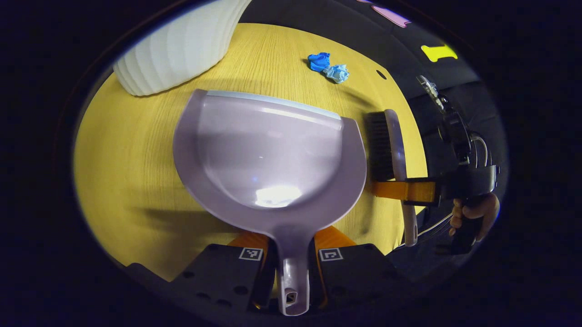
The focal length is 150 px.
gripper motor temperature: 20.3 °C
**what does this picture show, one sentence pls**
A wrist or gripper camera view of a mauve dustpan held over a wooden-looking table, with a brush to its right and some crumpled blue bits beyond it.

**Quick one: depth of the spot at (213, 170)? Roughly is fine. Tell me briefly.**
Roughly 0.13m.

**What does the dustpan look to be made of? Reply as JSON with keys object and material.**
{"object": "dustpan", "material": "plastic"}

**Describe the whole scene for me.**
A fisheye view looks down at a light wood-grain table, with a gripper holding a pale purple dustpan by its handle. To the right, another gripper with orange fingers is by a dark-bristled brush, and a hand is visible near it. Crumpled blue scraps lie toward the far side of the table, and a white ribbed object sits at the upper left.

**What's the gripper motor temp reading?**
The gripper motor temperature reads 20.3 °C.

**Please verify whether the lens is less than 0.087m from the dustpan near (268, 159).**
No

